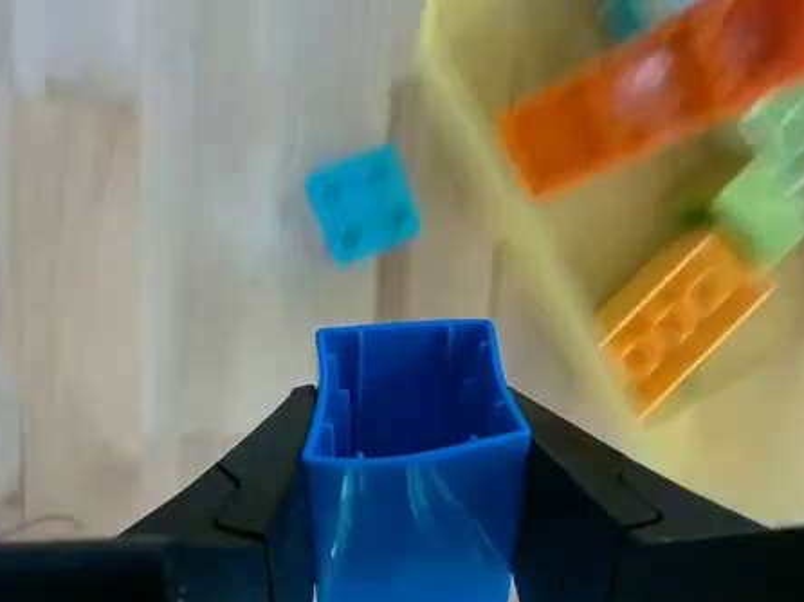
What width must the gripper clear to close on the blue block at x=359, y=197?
1.3 inches

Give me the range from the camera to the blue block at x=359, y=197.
7.7 inches

